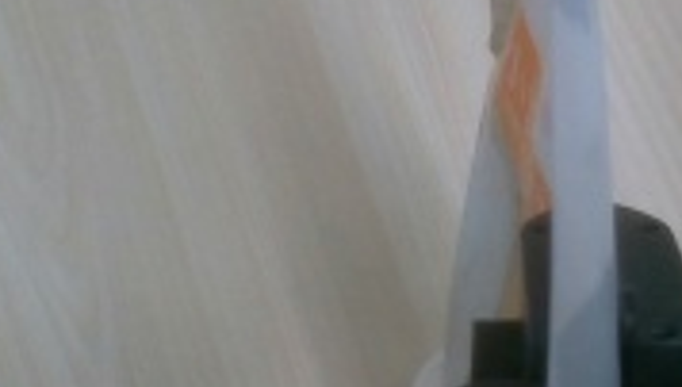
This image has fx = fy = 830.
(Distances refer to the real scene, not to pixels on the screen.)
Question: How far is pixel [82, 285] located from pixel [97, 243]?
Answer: 1.8 cm

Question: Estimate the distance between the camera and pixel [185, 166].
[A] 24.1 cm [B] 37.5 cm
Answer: B

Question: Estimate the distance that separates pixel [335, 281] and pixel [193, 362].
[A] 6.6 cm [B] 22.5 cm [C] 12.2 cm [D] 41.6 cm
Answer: A

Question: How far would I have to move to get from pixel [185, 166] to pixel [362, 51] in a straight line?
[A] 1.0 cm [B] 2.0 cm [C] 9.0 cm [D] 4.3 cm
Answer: C

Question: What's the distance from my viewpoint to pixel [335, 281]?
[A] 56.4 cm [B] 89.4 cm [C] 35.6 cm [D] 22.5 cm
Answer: C

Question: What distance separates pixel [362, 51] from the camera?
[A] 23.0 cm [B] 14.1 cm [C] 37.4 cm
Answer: C

